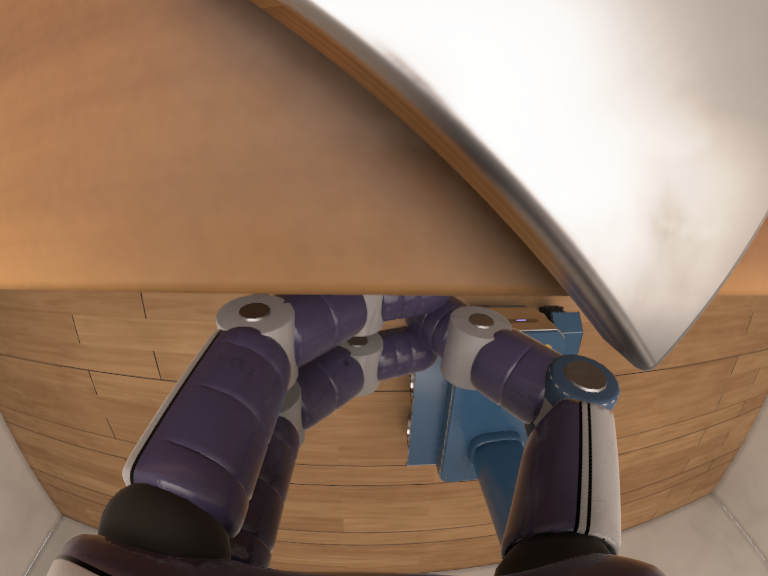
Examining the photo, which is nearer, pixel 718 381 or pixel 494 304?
pixel 494 304

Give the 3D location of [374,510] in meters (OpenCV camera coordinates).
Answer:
(-0.044, 1.035, 1.498)

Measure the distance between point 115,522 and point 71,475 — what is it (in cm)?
256.7

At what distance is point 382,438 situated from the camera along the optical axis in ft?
4.405

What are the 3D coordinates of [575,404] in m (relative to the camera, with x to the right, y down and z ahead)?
(0.042, 0.025, 0.070)

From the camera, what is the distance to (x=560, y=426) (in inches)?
2.60

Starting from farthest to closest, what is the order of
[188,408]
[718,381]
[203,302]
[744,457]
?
[744,457] → [718,381] → [203,302] → [188,408]

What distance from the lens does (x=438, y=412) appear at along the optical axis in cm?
106.6

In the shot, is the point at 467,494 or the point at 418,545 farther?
the point at 418,545

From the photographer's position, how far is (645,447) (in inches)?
59.62

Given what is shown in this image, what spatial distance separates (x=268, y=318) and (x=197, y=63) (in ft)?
0.178

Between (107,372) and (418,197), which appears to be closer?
(418,197)

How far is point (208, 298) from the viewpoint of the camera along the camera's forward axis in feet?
3.685

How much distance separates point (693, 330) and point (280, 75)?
193.2cm

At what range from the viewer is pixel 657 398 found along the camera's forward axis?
1.397 metres

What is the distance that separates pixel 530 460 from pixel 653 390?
73.56 inches

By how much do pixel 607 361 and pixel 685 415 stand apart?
88.0 cm

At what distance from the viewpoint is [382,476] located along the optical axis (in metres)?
1.417

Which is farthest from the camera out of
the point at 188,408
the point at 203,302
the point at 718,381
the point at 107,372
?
the point at 718,381

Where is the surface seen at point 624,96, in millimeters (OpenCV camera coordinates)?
(19, -15, 22)

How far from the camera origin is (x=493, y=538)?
1.656 m

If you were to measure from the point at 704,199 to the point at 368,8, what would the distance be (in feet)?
0.112

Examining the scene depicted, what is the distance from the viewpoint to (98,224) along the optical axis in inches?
1.35
